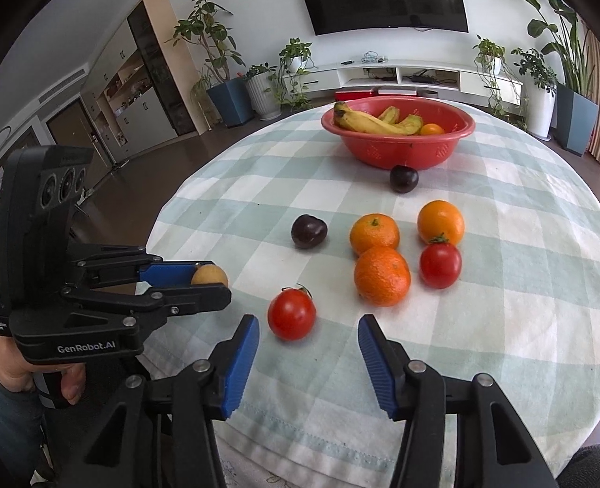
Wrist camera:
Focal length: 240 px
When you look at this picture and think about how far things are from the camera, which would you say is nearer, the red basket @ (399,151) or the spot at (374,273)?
The spot at (374,273), by the look of it.
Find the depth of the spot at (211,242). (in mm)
The depth is 251 millimeters.
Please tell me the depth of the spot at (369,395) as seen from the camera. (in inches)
It's about 4.4 inches away.
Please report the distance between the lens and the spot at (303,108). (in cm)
194.5 centimeters or so.
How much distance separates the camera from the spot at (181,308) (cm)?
12.7 centimeters, roughly.
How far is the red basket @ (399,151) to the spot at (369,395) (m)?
Around 0.212 meters, point to point.
